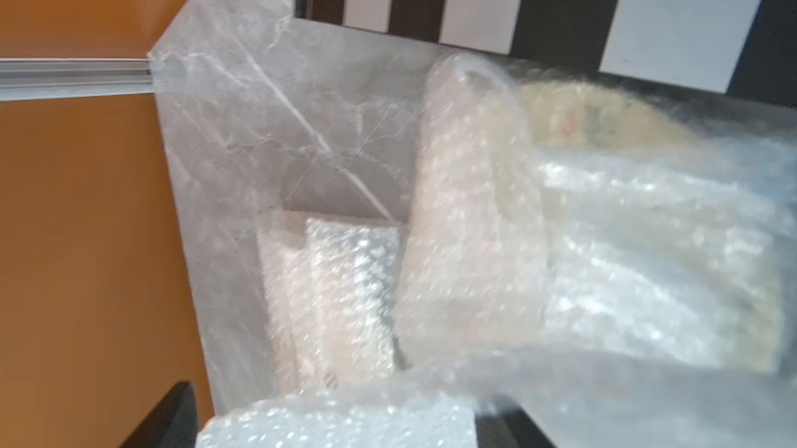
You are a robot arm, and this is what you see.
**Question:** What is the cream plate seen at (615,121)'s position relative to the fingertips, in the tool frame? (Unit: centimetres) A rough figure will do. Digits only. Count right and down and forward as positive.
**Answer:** 10, -3, 9

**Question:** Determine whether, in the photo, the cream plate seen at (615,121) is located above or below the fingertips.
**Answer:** above

